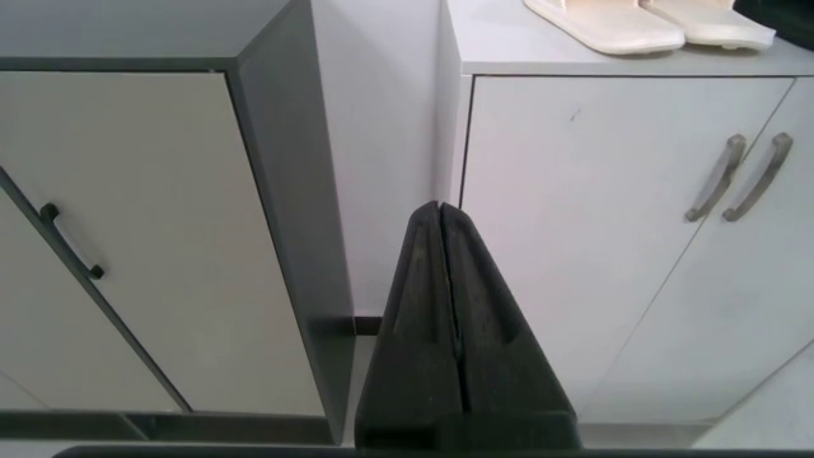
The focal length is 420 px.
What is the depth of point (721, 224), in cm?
37.7
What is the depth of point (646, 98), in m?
0.295
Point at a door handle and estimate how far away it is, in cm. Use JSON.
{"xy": [719, 182], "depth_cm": 33.2}
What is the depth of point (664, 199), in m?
0.356
